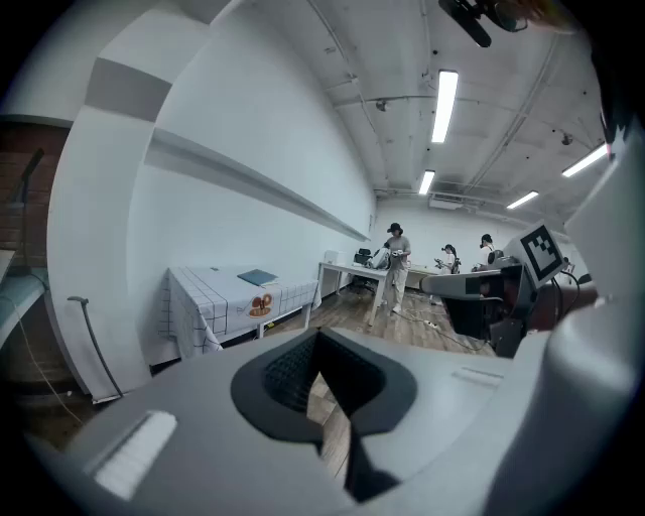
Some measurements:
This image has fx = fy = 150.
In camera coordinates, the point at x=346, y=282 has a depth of 3.75 m.
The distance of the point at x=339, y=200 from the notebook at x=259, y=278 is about 1.83 m.
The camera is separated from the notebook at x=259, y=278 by 0.81 m.
